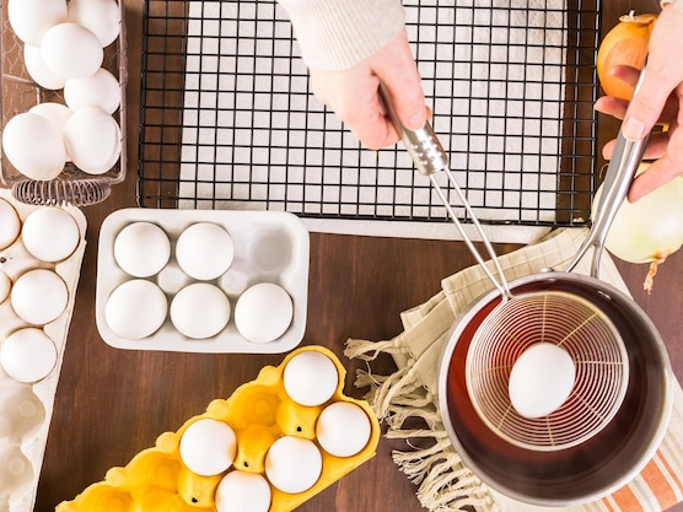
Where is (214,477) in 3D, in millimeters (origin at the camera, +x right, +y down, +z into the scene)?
(-130, 226, 700)

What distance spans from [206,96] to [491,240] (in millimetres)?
349

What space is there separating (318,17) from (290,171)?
27 centimetres

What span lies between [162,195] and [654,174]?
0.49 m

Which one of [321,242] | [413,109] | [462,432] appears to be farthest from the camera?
[321,242]

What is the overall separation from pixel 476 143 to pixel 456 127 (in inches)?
1.1

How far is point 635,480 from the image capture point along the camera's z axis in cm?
74

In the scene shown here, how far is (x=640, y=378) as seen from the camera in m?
0.64

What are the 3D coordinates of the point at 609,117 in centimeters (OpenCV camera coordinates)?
(30, -15, 76)

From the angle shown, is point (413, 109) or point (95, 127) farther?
point (95, 127)

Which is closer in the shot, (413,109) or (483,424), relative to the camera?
(413,109)

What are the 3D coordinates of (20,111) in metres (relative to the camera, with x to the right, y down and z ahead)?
(-0.36, -0.16, 0.77)

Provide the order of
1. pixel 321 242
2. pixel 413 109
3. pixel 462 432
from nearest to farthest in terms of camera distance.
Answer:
pixel 413 109, pixel 462 432, pixel 321 242

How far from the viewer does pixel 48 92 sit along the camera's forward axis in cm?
75

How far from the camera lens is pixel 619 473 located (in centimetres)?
63

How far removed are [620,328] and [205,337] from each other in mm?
397

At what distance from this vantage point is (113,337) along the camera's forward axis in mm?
681

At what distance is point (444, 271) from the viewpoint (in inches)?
30.3

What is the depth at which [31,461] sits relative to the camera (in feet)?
2.40

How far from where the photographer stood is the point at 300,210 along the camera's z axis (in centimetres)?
75

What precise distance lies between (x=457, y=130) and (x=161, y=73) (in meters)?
0.33

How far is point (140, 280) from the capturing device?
69 centimetres

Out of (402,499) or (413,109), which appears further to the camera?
(402,499)
